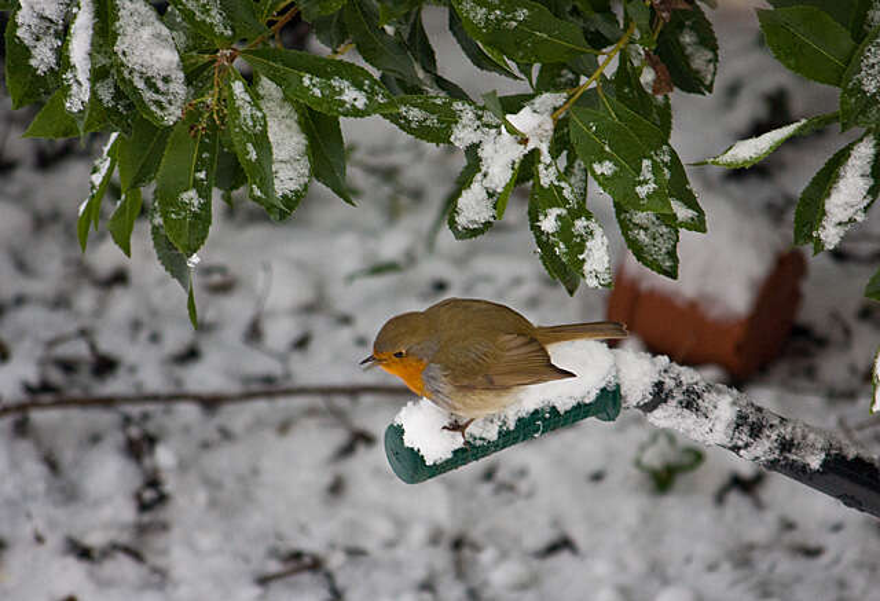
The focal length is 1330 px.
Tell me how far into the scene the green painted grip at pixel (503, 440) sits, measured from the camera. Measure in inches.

27.9

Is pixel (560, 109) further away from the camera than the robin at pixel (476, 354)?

no

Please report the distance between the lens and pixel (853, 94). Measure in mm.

540

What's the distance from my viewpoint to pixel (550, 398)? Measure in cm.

70.3

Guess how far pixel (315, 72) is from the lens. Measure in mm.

557

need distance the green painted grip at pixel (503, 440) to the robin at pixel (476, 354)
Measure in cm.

4.8

